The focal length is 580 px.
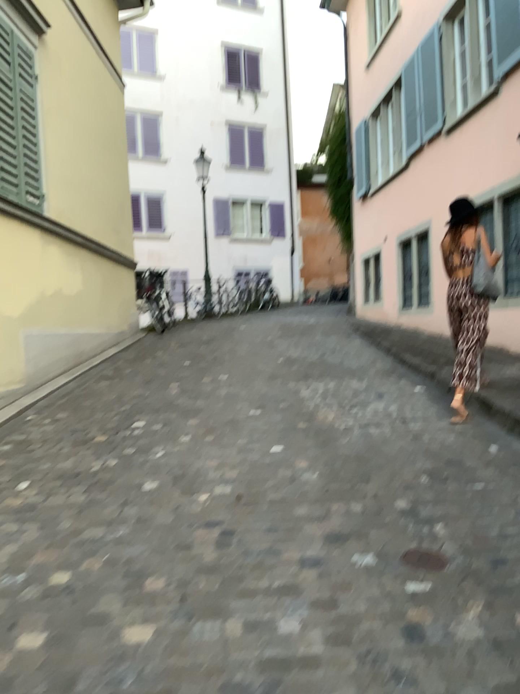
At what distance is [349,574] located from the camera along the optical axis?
7.64 ft

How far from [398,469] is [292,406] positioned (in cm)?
154

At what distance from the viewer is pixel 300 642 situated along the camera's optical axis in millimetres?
1934

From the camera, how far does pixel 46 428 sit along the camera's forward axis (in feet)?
14.3

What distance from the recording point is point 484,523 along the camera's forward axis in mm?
2713

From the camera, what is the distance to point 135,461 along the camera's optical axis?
3639 mm

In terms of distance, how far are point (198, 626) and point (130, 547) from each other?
2.14 feet

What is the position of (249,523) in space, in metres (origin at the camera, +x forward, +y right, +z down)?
(2.77, -0.05, 0.88)

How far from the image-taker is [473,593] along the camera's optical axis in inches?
86.1

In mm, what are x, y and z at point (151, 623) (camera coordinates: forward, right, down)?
(2037, -377, 997)

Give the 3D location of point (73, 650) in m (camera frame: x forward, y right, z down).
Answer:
(1.90, -0.61, 1.02)

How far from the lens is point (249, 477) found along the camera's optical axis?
11.0 feet

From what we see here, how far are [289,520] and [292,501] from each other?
0.69ft

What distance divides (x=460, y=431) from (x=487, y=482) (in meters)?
0.89

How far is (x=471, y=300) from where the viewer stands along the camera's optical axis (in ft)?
14.7

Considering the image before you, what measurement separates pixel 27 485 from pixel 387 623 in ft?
7.13

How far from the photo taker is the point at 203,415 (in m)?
4.66
